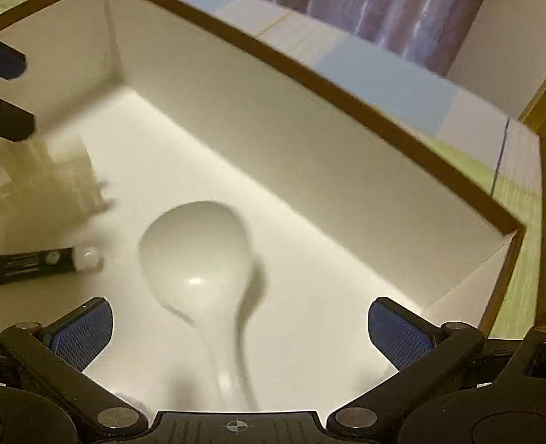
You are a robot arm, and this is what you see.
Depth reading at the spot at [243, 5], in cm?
44.6

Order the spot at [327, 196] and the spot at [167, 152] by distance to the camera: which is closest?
spot at [327, 196]

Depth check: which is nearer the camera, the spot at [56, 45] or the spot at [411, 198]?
spot at [411, 198]

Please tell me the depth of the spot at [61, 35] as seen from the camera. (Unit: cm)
26.0

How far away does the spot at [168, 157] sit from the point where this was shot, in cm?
30.4

